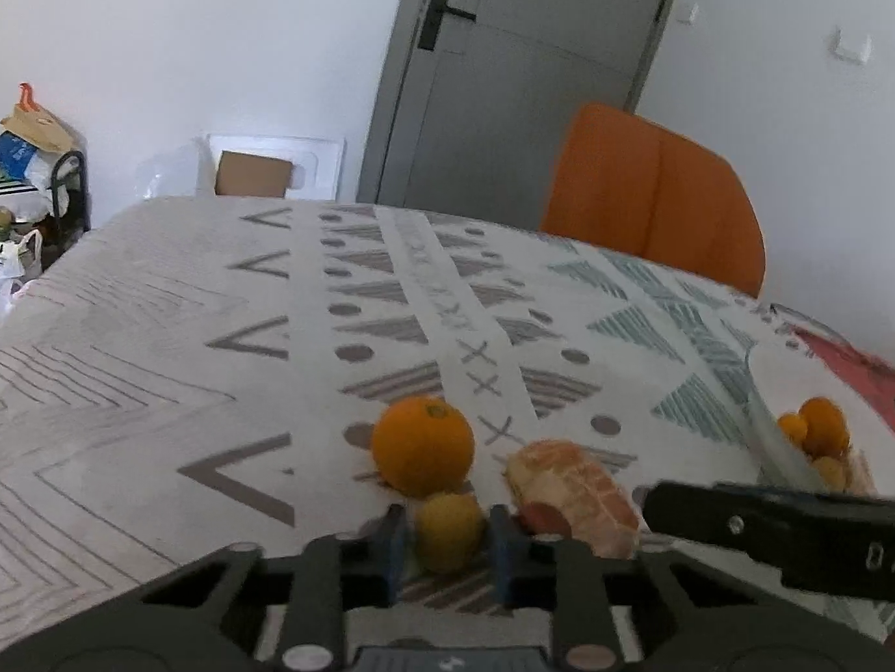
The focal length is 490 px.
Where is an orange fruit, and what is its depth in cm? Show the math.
Position in the image: (420, 438)
Edge pixels: (373, 458), (472, 433)
Size in the image = sqrt((472 - 373)**2 + (458 - 433)**2) = 102 px
Real size ~ 3.7 cm
Depth = focal length * real size / size in the image = 490 * 3.7 / 102 = 17.8 cm
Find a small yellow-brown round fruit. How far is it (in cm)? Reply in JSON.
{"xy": [449, 524], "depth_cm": 15.3}
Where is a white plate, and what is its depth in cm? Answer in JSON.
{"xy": [785, 380], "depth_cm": 30.5}
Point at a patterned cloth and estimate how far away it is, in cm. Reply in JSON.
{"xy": [186, 391], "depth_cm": 18.7}
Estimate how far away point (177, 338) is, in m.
0.213
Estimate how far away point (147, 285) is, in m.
0.241
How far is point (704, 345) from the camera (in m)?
0.355
